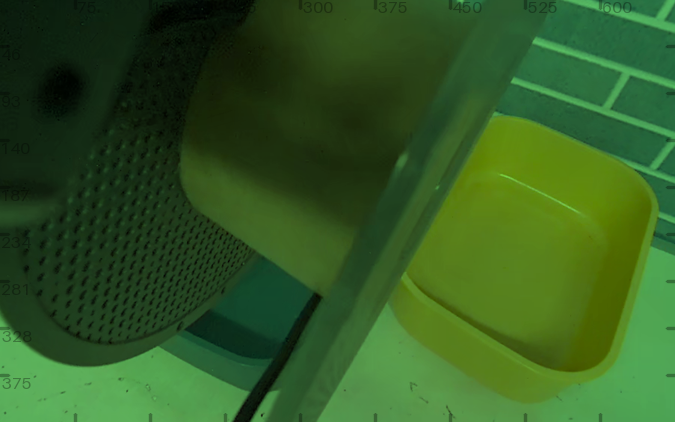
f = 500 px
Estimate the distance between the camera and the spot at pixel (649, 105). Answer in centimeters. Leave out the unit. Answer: 47.4
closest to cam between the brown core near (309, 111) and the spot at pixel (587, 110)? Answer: brown core near (309, 111)
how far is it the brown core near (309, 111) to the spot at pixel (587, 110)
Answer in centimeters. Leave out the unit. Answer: 45.5
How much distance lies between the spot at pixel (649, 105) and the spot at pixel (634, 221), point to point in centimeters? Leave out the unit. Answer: 9.8
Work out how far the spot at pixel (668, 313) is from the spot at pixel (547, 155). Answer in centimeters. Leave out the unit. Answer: 16.3
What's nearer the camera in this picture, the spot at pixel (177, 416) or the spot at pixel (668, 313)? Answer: spot at pixel (177, 416)
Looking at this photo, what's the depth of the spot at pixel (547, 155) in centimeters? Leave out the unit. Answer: 50.7
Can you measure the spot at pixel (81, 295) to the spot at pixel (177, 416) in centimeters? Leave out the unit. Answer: 25.9
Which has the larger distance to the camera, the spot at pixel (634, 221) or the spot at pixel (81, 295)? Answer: spot at pixel (634, 221)
